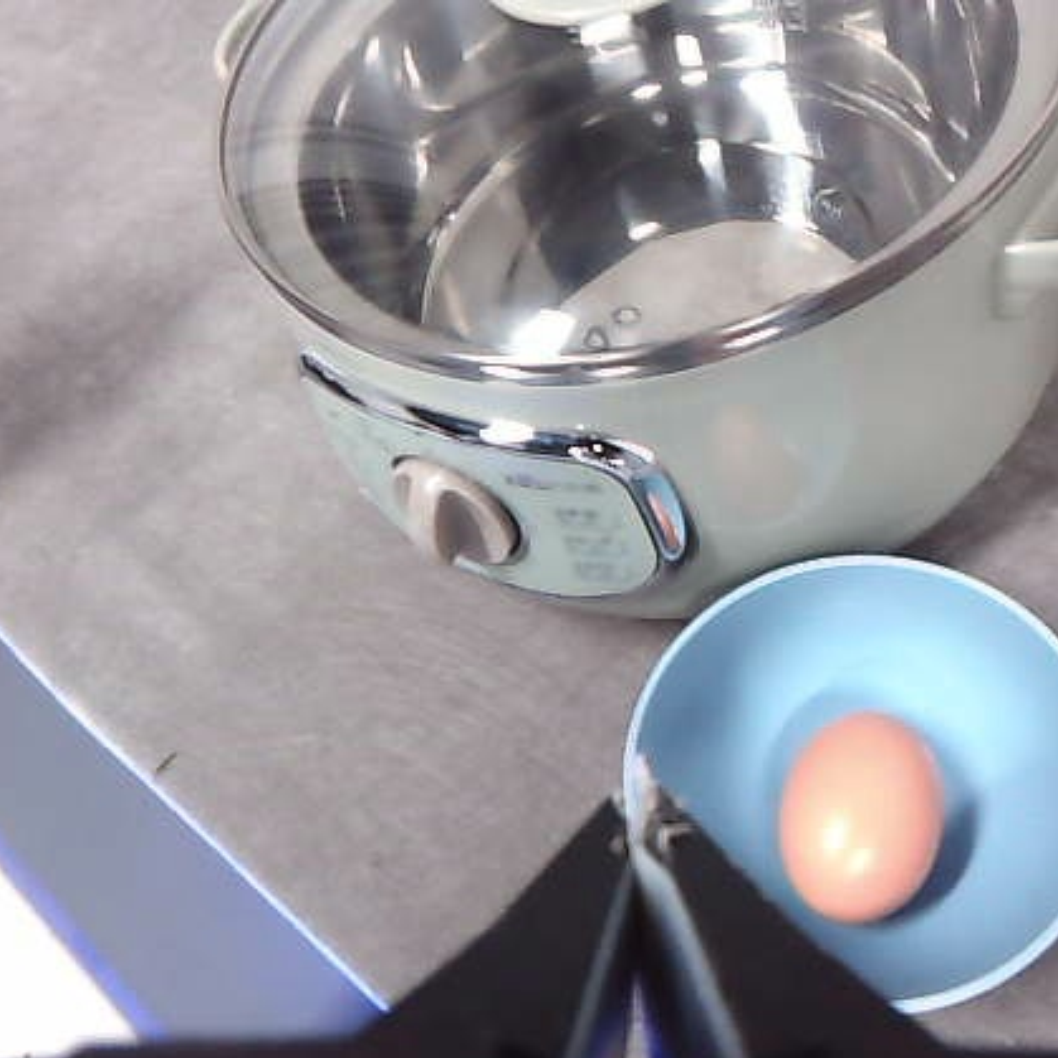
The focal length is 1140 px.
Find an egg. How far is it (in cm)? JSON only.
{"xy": [862, 814], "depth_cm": 29.6}
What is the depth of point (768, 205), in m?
0.436
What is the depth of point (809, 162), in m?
0.421
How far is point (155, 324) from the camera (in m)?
0.503
